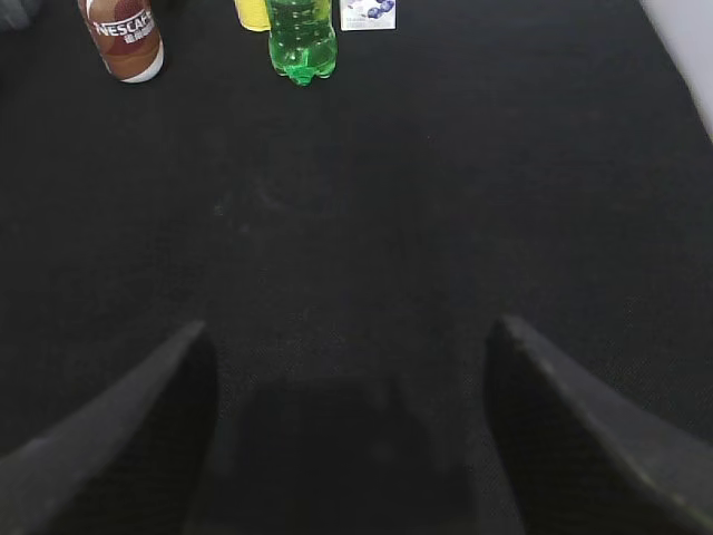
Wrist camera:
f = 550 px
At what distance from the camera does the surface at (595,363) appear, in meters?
0.293

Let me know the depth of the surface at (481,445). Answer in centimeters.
26.9

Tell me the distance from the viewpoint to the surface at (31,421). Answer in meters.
0.277

